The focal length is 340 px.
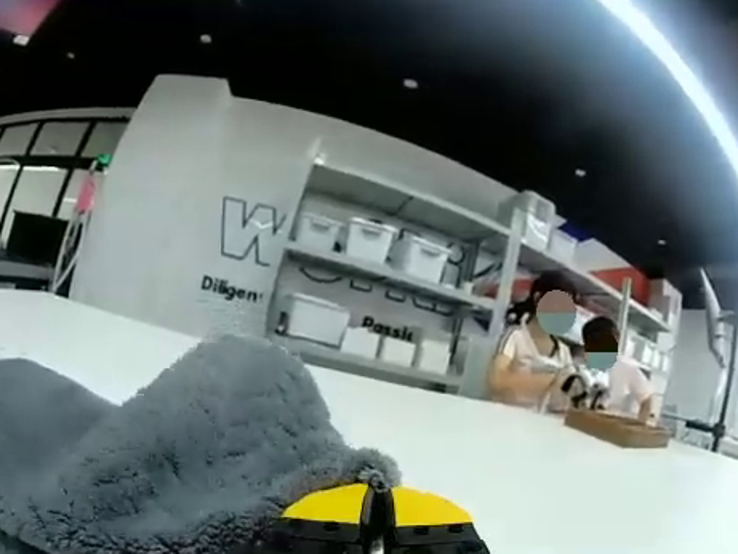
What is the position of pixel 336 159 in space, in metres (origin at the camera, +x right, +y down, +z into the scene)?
(-0.264, -0.999, 2.731)

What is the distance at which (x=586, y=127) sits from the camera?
2.039 metres

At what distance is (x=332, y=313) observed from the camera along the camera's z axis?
86.51 inches

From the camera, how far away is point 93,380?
277 millimetres

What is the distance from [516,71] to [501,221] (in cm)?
133.8

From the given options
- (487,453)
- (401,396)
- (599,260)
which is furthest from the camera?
(599,260)

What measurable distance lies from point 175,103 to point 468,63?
2324 millimetres

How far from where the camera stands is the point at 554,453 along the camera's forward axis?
18.62 inches

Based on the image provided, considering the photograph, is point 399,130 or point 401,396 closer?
point 401,396

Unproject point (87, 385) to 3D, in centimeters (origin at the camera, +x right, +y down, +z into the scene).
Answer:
(-30.3, 10.0, 25.5)

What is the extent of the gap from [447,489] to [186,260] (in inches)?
101.27

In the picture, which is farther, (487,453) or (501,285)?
(501,285)

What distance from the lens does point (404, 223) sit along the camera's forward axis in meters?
2.785

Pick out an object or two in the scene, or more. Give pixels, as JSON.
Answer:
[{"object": "towel", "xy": [141, 455]}]

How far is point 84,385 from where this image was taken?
0.826ft

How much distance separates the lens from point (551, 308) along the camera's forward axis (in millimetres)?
1248

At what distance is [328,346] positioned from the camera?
2136 mm

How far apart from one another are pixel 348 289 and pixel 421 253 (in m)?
0.748
